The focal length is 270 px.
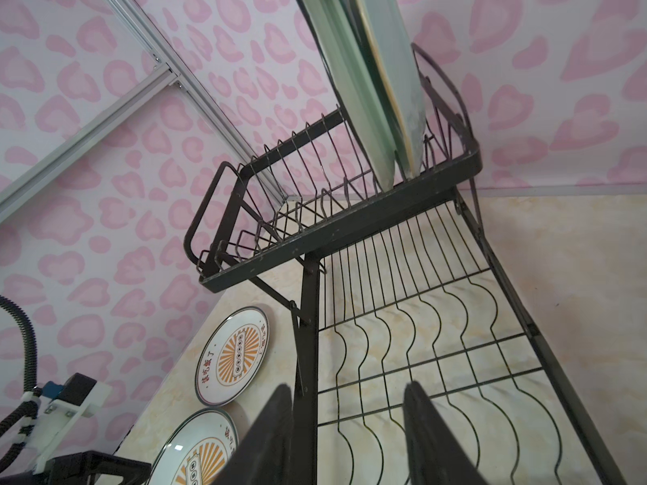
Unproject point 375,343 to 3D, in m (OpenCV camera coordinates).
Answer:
(0.080, 0.143, 0.406)

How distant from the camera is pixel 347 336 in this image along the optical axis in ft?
1.439

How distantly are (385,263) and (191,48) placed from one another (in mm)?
590

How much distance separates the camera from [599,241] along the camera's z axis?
12.47 inches

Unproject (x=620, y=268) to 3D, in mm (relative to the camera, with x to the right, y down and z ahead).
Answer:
(348, 28, 291)

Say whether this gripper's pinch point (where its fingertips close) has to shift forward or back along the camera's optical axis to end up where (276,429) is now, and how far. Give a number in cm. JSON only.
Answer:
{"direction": "back", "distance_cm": 1.8}

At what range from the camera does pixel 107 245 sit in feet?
2.025

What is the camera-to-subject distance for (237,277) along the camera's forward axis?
257 mm

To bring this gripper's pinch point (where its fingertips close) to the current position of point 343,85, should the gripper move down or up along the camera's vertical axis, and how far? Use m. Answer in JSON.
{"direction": "up", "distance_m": 0.134}

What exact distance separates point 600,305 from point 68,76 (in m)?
0.909

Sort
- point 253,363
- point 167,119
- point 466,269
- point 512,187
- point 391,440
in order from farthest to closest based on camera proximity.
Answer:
point 167,119
point 253,363
point 512,187
point 466,269
point 391,440

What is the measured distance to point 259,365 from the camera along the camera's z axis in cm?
48.4

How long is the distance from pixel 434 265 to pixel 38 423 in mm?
524

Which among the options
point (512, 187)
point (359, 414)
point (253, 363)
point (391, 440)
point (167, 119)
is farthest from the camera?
point (167, 119)

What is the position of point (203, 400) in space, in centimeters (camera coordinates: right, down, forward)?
(-21.7, 26.9, 51.1)

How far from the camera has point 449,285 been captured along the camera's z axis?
0.393m

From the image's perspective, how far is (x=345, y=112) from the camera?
0.526 ft

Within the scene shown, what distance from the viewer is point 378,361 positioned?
1.269ft

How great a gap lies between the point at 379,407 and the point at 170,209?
0.626 m

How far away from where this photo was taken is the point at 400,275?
1.453 feet

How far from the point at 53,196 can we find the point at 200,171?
27.6 centimetres

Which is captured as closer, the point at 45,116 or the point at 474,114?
the point at 474,114

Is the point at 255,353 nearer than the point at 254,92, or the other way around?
the point at 255,353

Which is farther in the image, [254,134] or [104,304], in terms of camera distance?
[254,134]

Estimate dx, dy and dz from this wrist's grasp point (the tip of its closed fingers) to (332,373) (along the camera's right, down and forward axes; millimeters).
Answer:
(7, 137, 322)

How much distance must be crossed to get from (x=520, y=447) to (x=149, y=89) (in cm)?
83.4

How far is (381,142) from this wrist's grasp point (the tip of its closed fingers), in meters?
0.143
